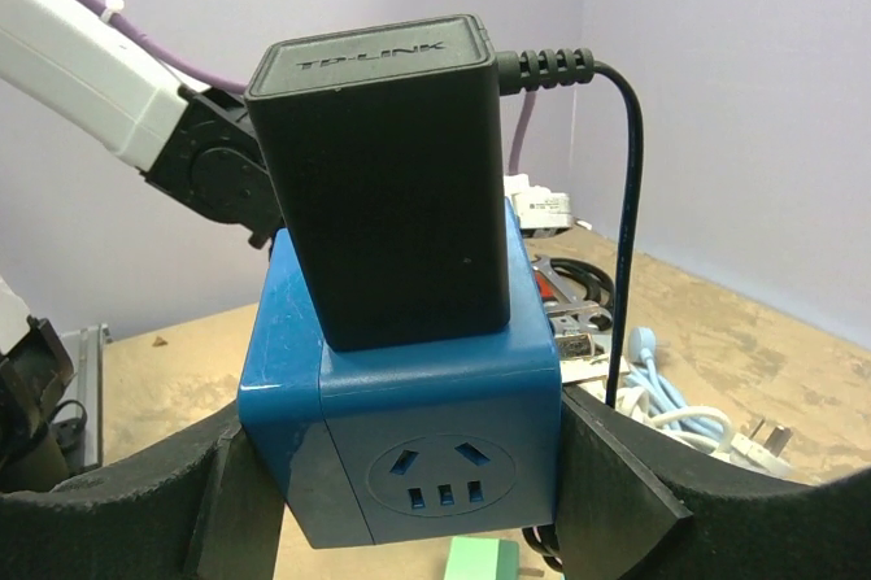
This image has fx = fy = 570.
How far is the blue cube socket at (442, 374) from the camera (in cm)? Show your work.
Real span: about 5.7 cm
Endpoints: (237, 399), (557, 361)
Apparent span = sqrt((557 - 237)^2 + (399 - 361)^2) = 322 px
Depth = focal length * real span / apparent span = 570 * 5.7 / 322 = 10.1 cm
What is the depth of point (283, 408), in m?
0.099
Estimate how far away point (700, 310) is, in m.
0.662
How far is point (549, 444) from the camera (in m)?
0.107
